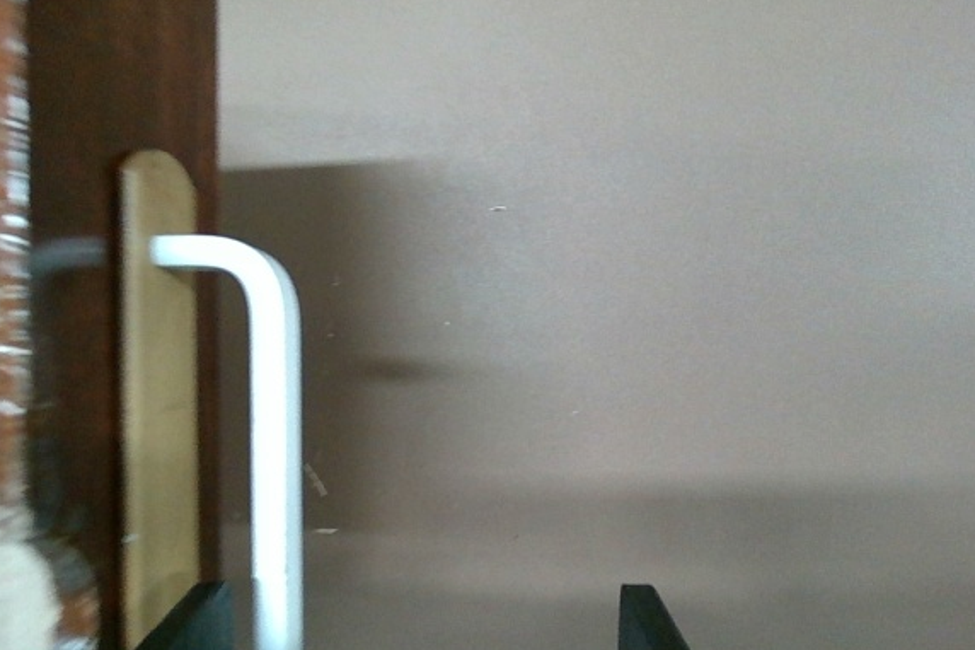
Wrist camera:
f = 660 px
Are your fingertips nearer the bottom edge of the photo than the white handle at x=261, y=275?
Yes.

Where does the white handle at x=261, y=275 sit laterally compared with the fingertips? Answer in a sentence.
For the fingers to line up with the white handle at x=261, y=275, the hand should shift 37mm to the left.

